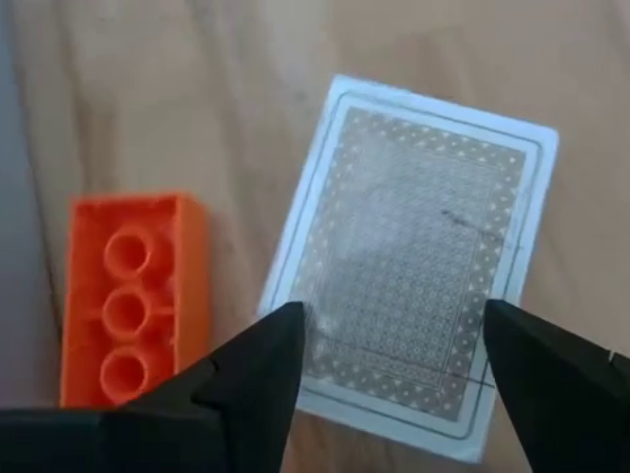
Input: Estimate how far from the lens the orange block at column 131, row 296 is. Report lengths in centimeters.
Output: I'd say 11.3 cm.
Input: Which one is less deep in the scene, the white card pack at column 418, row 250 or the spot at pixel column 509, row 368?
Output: The spot at pixel column 509, row 368 is nearer the lens.
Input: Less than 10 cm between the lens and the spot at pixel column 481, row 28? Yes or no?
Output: no
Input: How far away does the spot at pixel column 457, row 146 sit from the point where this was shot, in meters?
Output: 0.115 m.
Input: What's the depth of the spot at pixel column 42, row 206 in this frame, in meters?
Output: I'd say 0.145 m.
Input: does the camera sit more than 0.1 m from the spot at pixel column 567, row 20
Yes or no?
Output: yes
